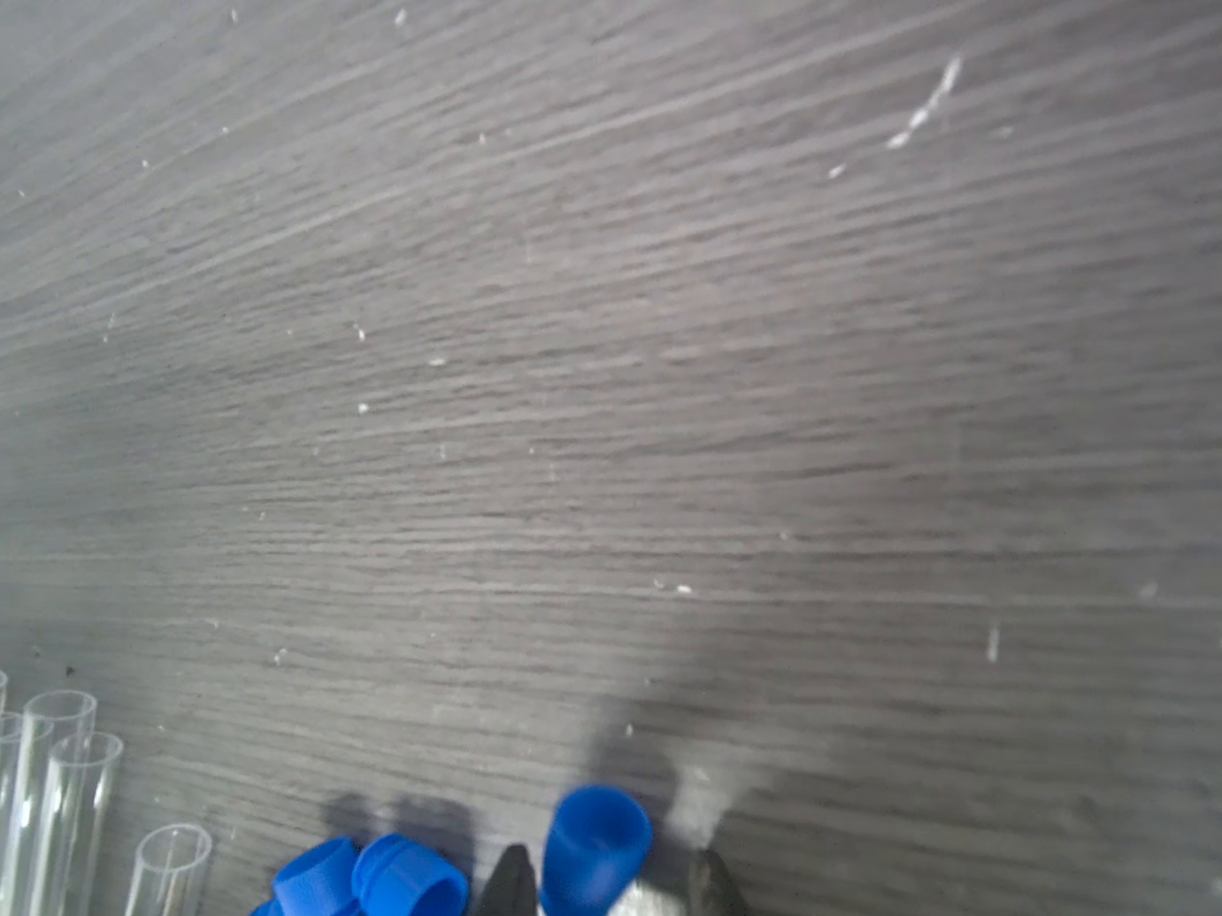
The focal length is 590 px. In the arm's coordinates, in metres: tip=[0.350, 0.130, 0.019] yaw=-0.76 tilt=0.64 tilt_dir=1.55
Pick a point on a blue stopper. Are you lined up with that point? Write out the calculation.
Blue stopper: pixel (603, 831)
Where the gripper would land, going straight down: (655, 851)
Error right in the picture ≈ -0.002 m
Error up in the picture ≈ 0.008 m
Picture right, in the arm's axes = (cos(yaw), sin(yaw)) = (cos(-0.76), sin(-0.76)) = (0.725, -0.689)
Picture up, in the arm's axes = (-sin(yaw), cos(yaw)) = (0.689, 0.725)
Move = error right * picture right + error up * picture up = -0.002 * (0.725, -0.689) + 0.008 * (0.689, 0.725) = (0.004, 0.007) m
New position = tip + move = (0.350, 0.130) + (0.004, 0.007) = (0.354, 0.137) m
Distance to move = sqrt(0.004^2 + 0.007^2) = 0.008 m
Lined up (within 0.02 m)? 0.008 < 0.02, so yes
